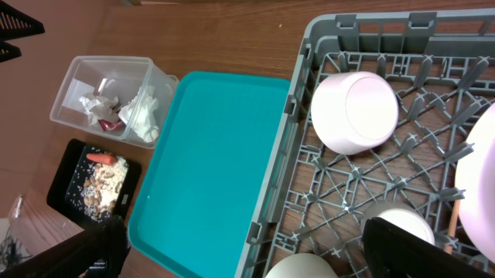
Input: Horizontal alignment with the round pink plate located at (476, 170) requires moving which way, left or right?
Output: right
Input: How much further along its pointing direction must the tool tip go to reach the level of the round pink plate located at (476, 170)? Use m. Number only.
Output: 0.185
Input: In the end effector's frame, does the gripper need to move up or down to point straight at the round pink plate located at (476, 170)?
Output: down
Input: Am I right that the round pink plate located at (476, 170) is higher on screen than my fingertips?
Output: yes
